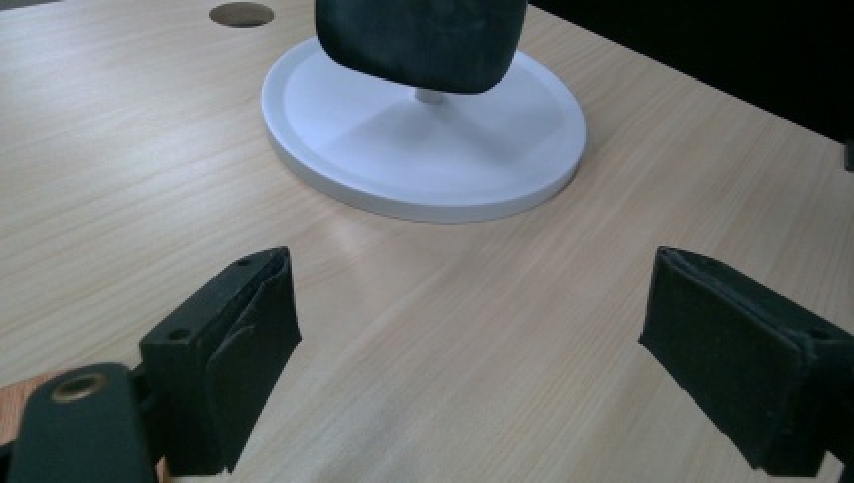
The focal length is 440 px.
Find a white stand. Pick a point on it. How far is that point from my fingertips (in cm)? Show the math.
Where the fingertips would meet: pixel (464, 270), depth ≈ 11.4 cm
White stand: pixel (421, 155), depth ≈ 24.5 cm
Ahead = object depth - fingertip depth = 24.5 - 11.4 = 13.1 cm
Right of the fingertips ≈ -1.3 cm
Down from the fingertips ≈ -5.6 cm
Straight-line distance = √(ahead² + right² + down²) = √(13.1² + (-1.3)² + (-5.6)²) = 14.3 cm
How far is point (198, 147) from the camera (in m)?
0.243
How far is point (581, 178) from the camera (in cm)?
26.5
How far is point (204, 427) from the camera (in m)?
0.065
